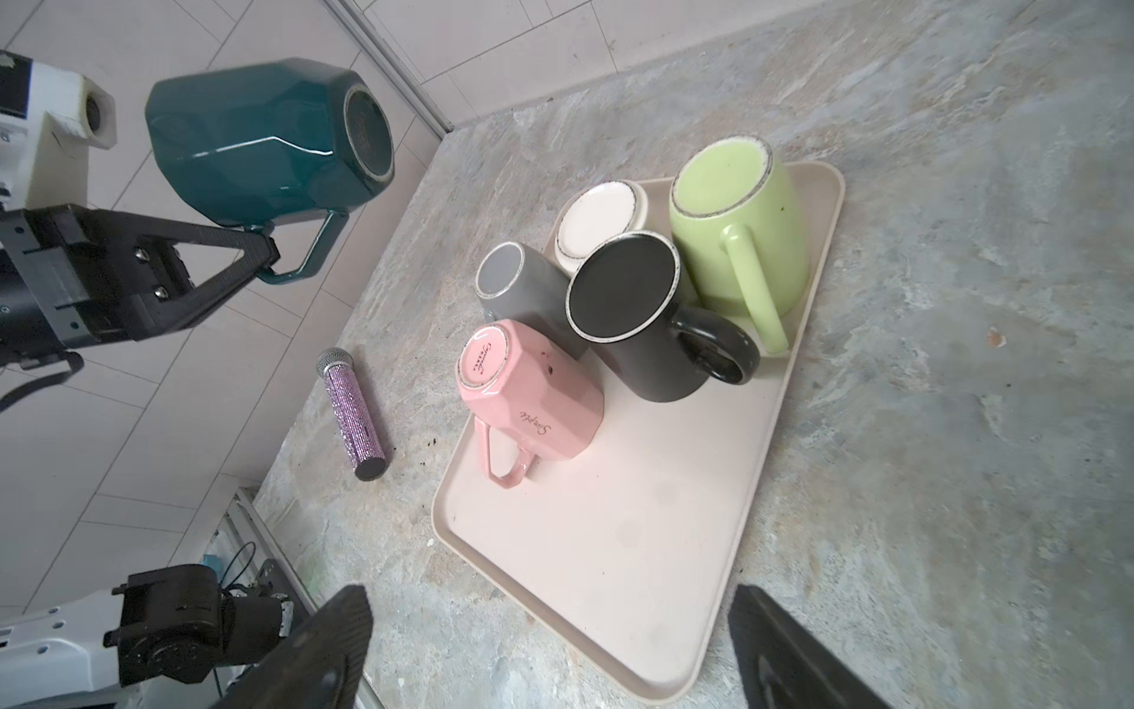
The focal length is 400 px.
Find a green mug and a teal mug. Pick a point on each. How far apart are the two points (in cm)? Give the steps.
Green mug: pixel (738, 223), depth ~ 22.5 cm
Teal mug: pixel (273, 143), depth ~ 21.5 cm
Difference across the image ~ 25.9 cm
Depth difference = 22.5 - 21.5 = 1.0 cm
Straight-line distance = sqrt(difference across the image**2 + depth difference**2) = sqrt(25.9**2 + 1.0**2) = 25.9 cm
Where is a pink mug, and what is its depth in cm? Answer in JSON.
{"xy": [529, 392], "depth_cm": 27.7}
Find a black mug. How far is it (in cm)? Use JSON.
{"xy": [663, 343], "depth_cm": 25.1}
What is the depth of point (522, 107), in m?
0.642
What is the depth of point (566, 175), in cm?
50.3
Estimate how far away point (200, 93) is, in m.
0.216
